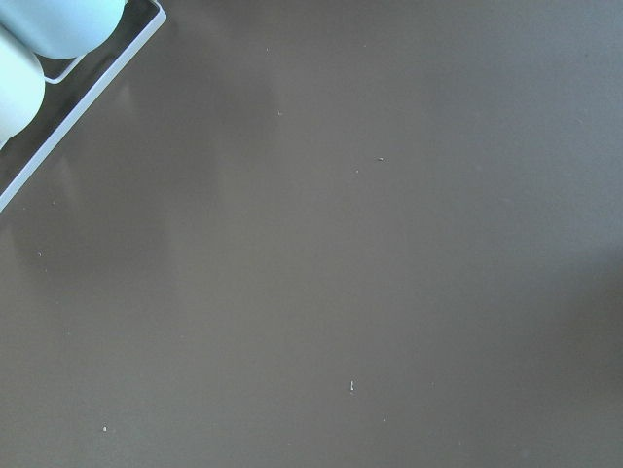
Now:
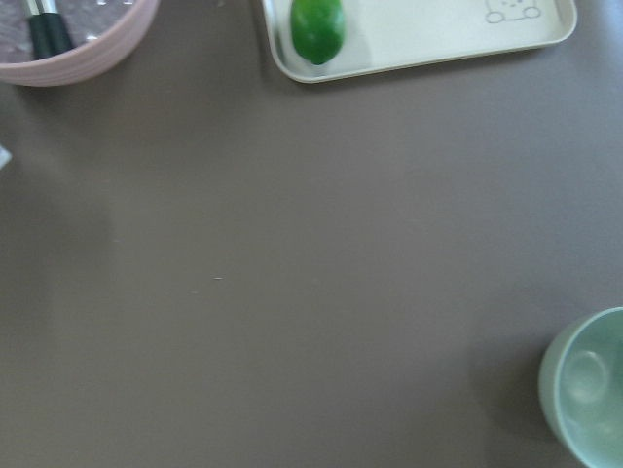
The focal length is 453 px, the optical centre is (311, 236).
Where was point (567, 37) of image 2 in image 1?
out of view
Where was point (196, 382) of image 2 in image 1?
[371, 259]
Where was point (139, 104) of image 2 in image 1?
out of view
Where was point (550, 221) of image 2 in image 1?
out of view
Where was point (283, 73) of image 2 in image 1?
out of view
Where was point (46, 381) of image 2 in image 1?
[233, 248]
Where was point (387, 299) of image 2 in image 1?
[562, 192]
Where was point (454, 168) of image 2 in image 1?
out of view
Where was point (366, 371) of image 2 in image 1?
[534, 261]
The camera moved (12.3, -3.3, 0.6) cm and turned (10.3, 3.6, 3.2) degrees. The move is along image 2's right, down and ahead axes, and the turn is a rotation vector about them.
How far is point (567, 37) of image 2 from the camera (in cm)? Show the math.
In image 1: out of view, so can't triangulate
Depth ≈ 43.8 cm
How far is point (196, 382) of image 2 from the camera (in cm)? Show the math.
In image 1: (371, 259)
Lens distortion: small
Without the rotation = (371, 259) rotated by (-10.3, -3.6, -3.2) degrees = (347, 339)
Disparity in x = 347 - 196 = 151 px
Pixels from centre = 347 - 311 = 36 px
Depth = (focal length × move right - pixels from centre × move ahead) / disparity = (453 × 12.3 - 36 × 0.6) / 151 = (5571.9 - 21.6) / 151 = 5550.3 / 151 = 36.8 cm
